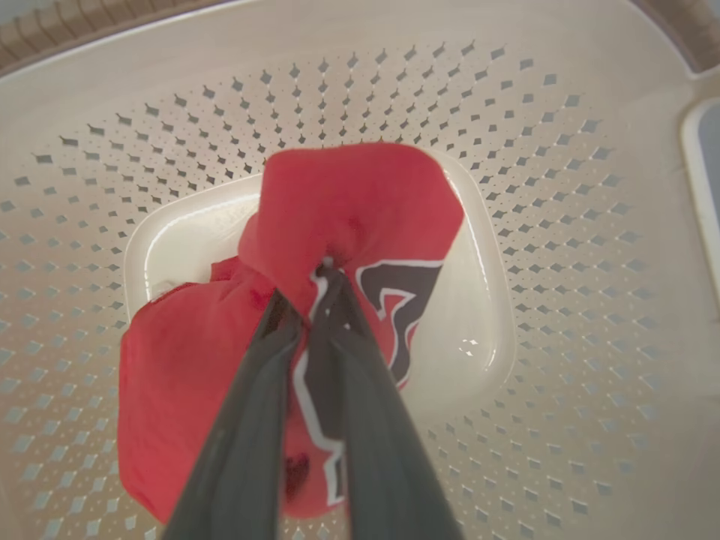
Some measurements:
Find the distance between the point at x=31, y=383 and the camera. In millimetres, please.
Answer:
~149 mm.
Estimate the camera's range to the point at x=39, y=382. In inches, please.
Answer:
~6.0 in.
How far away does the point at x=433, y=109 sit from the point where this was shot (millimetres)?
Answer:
~207 mm.
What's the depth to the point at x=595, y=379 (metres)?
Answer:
~0.215 m.
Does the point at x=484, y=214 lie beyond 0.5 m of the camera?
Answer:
No.
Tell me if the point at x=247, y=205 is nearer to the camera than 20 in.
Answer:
Yes.
